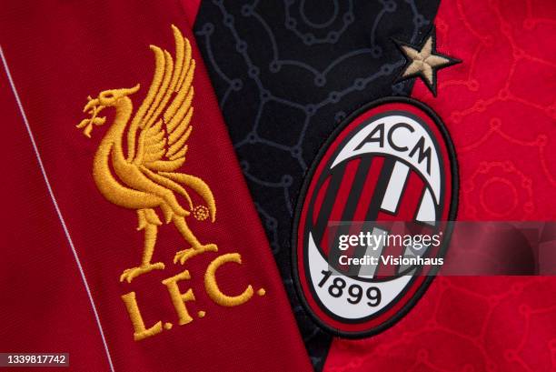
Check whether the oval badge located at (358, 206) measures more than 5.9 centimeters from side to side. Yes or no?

no

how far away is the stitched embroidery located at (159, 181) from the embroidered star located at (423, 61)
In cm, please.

9.0

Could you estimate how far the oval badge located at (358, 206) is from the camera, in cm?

25.4

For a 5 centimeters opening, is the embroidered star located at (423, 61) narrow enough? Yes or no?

yes

